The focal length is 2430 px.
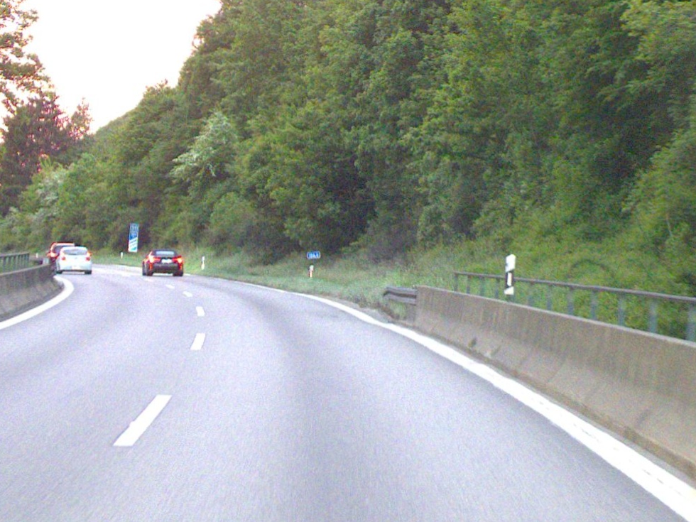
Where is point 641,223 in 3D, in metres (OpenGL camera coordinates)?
(7.97, 1.01, -65.85)

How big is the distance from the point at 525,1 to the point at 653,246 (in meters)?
18.7

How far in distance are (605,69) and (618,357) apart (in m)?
42.9

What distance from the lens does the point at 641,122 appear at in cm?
6720

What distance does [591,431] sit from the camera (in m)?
19.8

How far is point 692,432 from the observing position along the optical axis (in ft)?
58.4

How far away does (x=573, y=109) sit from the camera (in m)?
72.6

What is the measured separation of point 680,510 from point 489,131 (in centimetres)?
6511

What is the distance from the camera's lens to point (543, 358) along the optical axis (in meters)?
29.3

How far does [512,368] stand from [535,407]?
640 cm

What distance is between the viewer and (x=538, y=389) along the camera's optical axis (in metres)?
25.5

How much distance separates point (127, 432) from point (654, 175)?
40879 mm

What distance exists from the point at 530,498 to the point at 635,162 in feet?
180

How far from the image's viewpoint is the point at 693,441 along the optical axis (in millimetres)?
17599

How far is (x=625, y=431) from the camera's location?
19766mm

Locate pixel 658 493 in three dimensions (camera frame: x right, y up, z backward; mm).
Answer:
(1949, -1446, -15212)

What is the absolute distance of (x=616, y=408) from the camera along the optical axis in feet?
72.0

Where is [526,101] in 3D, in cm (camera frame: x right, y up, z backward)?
(536, 476, -7301)
